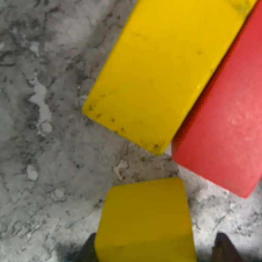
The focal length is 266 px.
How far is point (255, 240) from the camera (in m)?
0.11
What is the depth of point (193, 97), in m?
0.08
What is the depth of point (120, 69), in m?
0.08
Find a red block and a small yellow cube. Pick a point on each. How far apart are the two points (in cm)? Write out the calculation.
Red block: at (258, 88), depth ≈ 7.9 cm
Small yellow cube: at (147, 248), depth ≈ 7.7 cm
Offset in the image plane ≈ 5.4 cm
Depth offset = 7.9 − 7.7 = 0.2 cm
Straight-line distance = √(offset in the image plane² + depth offset²) = √(5.4² + 0.2²) = 5.4 cm
